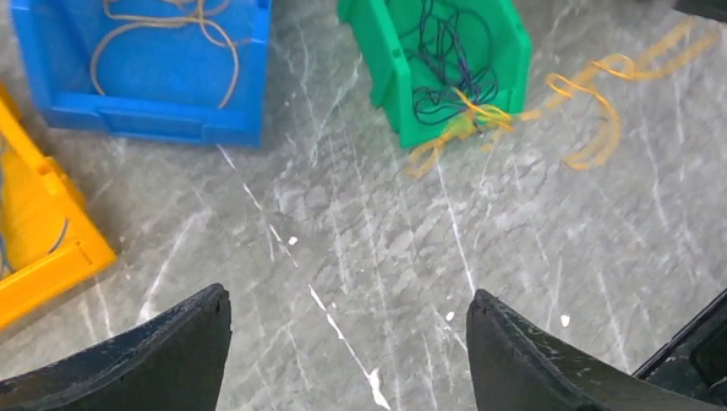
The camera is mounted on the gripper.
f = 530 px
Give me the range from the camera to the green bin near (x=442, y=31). about 0.513 metres
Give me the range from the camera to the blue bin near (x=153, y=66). about 0.442 metres
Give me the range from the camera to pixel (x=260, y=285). about 0.408 metres
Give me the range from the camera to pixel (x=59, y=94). about 0.367 metres
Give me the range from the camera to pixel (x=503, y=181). about 0.483 metres
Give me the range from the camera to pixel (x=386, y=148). about 0.469 metres
